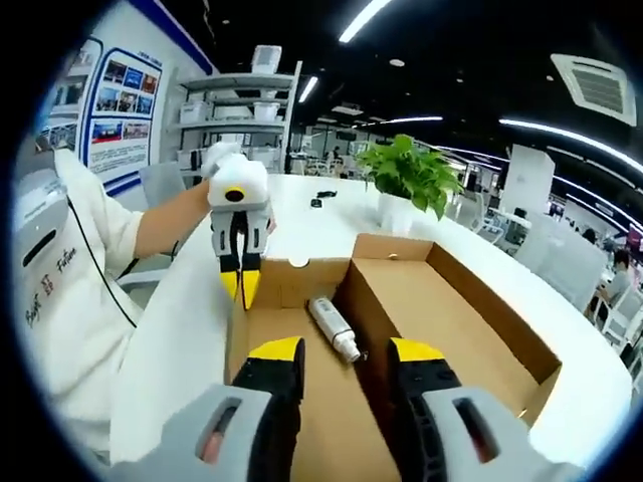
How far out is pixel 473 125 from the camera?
11.660 feet

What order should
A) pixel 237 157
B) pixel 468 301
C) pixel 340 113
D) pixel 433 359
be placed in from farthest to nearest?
pixel 340 113 > pixel 468 301 > pixel 237 157 > pixel 433 359

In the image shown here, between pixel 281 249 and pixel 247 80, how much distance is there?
2376mm

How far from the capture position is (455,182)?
1.924 ft

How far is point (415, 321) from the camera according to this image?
209 millimetres

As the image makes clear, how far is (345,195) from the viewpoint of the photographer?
115.1cm

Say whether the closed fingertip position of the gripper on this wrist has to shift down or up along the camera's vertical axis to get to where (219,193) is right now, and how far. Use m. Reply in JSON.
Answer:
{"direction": "up", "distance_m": 0.115}

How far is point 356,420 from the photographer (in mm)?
169

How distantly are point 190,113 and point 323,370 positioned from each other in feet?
8.897

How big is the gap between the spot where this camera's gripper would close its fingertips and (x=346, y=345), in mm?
132

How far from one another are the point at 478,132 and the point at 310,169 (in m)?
4.340

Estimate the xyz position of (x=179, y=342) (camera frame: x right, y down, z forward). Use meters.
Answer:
(-0.219, 0.134, 0.207)

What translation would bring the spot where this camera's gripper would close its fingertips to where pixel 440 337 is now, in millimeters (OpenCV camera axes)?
(95, 41, 61)

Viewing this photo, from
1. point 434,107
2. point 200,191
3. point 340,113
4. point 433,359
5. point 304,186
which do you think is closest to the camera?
point 433,359

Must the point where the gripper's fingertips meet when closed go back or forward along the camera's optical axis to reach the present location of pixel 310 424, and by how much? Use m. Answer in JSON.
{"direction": "forward", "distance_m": 0.032}

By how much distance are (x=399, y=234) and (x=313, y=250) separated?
1.090 ft

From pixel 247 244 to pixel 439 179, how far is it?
58.6cm

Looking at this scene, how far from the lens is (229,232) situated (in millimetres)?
241

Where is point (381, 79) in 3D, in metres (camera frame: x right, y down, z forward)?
(0.792, -3.084, 2.987)

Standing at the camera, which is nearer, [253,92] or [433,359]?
[433,359]

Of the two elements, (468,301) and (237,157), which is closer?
(237,157)

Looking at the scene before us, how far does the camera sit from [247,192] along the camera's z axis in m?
0.221

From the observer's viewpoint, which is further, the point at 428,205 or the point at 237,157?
the point at 428,205

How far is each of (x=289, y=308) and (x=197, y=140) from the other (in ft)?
11.204

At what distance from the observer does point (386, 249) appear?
330 millimetres

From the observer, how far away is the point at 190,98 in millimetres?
1814

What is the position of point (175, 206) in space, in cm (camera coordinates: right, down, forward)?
(-29.1, -7.1, 29.1)
